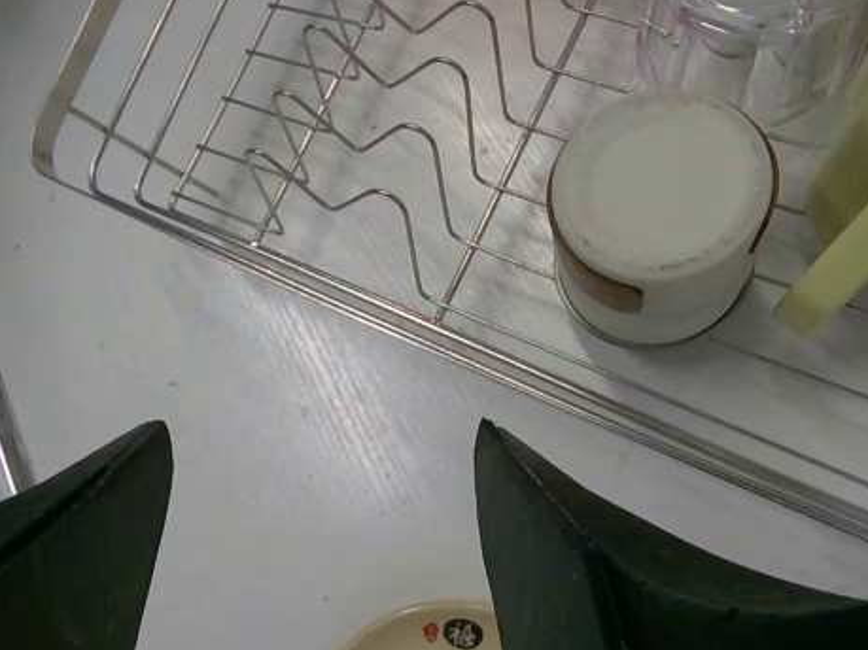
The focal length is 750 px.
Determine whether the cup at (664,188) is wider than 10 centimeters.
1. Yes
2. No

2

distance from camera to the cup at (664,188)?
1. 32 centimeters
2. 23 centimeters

2

